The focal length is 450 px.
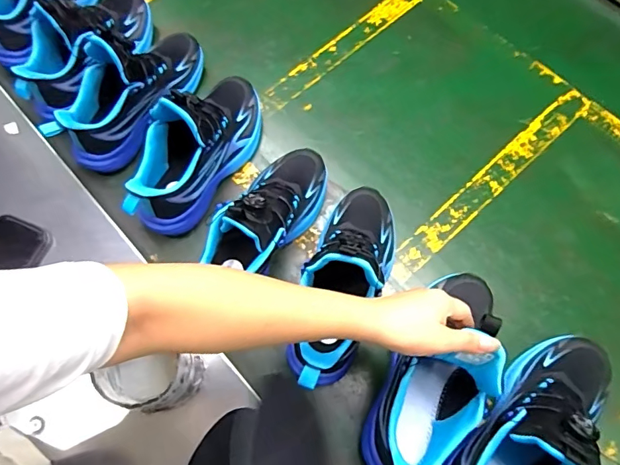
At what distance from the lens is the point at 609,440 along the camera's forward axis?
0.52m

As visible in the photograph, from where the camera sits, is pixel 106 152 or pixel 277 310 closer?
pixel 277 310

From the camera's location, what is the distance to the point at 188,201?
0.55m

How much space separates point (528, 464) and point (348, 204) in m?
0.34

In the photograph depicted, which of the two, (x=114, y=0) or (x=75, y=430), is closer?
(x=75, y=430)

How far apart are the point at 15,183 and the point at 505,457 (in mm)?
716

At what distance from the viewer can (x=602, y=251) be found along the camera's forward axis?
1.943ft

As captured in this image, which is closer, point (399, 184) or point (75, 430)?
point (75, 430)

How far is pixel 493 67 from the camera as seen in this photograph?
2.251ft

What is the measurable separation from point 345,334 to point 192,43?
48.1 cm

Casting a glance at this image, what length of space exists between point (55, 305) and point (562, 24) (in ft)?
2.56

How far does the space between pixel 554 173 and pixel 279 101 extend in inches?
15.32

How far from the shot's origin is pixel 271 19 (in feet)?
2.33

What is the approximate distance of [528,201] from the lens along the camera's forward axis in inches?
24.16

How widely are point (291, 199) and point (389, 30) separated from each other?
0.36 meters

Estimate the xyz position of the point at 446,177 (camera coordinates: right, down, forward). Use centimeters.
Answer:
(18.3, -7.4, 62.3)

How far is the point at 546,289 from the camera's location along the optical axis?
57.4 centimetres

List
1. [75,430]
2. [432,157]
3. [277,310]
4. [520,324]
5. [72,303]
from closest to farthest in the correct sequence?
[72,303] → [277,310] → [75,430] → [520,324] → [432,157]

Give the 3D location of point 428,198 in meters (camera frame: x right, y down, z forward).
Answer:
(0.156, -0.045, 0.612)

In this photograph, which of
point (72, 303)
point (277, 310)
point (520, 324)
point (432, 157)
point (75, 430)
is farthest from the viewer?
point (432, 157)

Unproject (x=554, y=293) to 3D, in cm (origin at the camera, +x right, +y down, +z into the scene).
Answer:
(29.6, 7.4, 57.2)

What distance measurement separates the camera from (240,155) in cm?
60.4

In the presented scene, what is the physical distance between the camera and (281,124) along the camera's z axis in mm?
647
